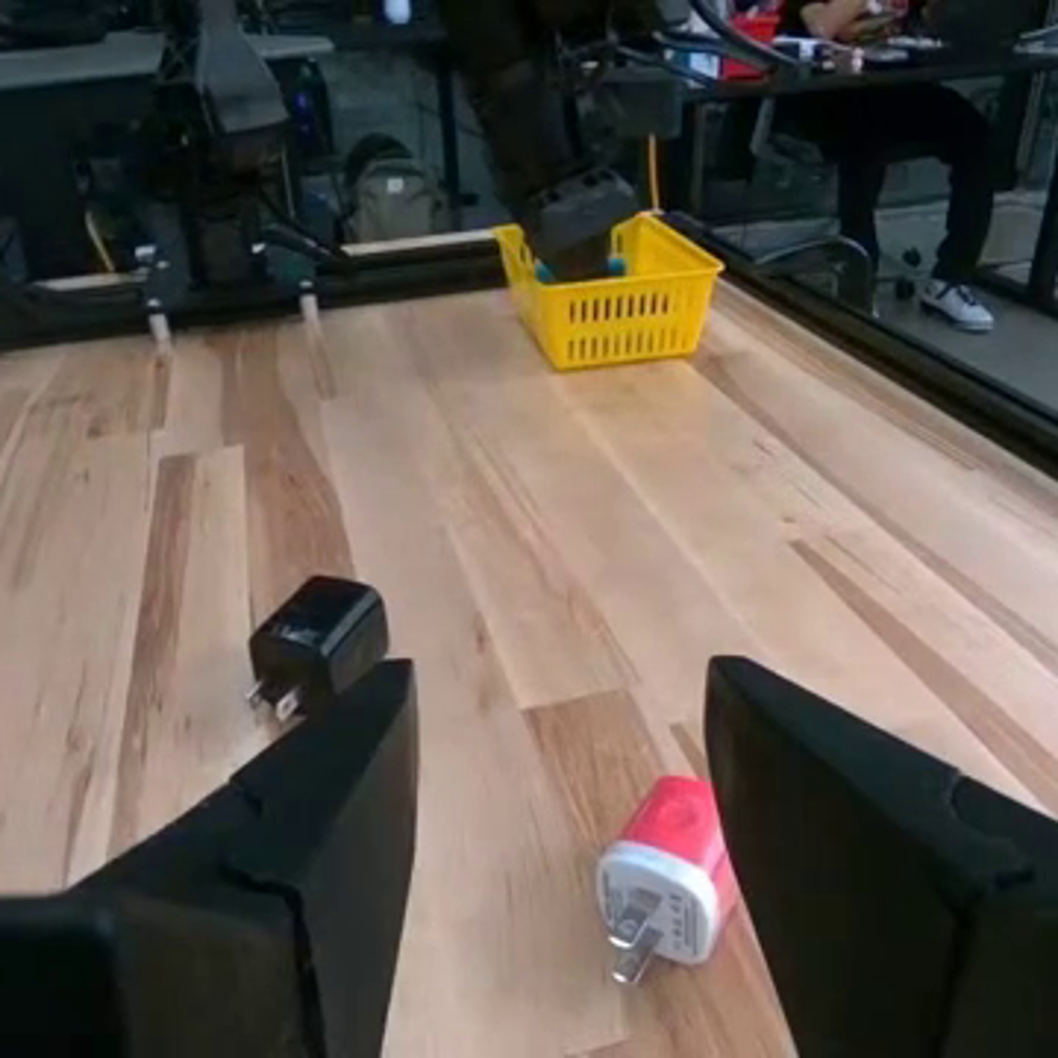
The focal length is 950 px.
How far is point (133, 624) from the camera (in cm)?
38.5
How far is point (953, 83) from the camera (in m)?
3.231
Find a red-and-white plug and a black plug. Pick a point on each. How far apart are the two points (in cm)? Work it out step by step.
Red-and-white plug: at (662, 880), depth ≈ 22.1 cm
Black plug: at (315, 645), depth ≈ 30.9 cm
Gap across the image ≈ 10.6 cm
Depth gap = 30.9 - 22.1 = 8.8 cm
Straight-line distance = sqrt(gap across the image^2 + depth gap^2) = sqrt(10.6^2 + 8.8^2) = 13.8 cm
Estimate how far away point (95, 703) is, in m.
0.341
